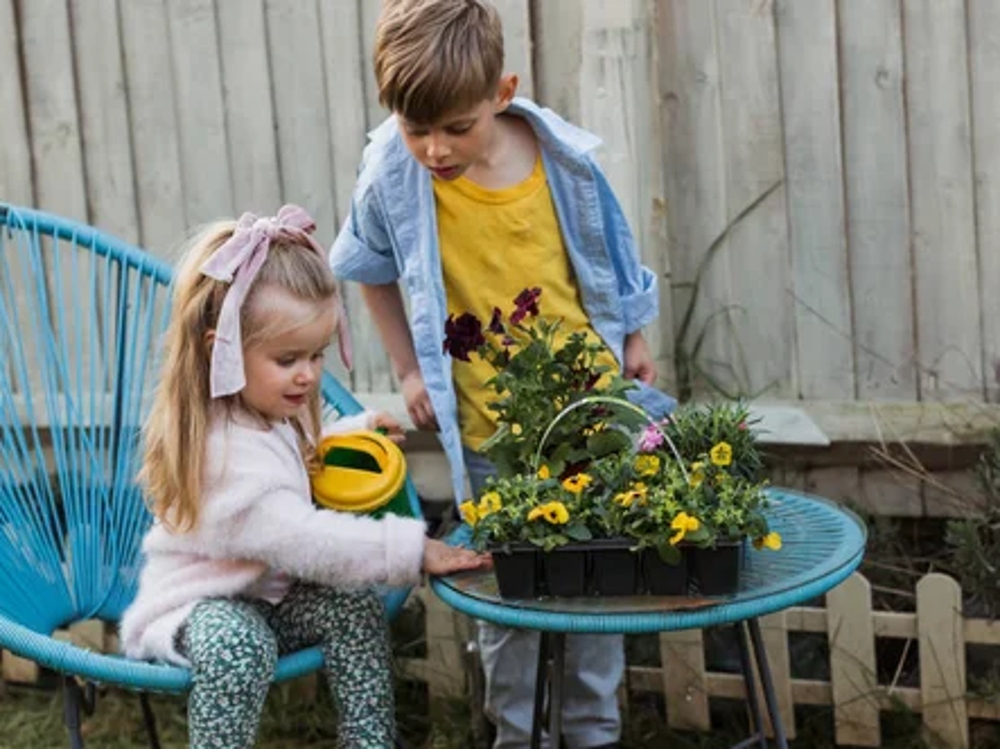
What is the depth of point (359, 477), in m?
3.062
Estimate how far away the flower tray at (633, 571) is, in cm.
265.6
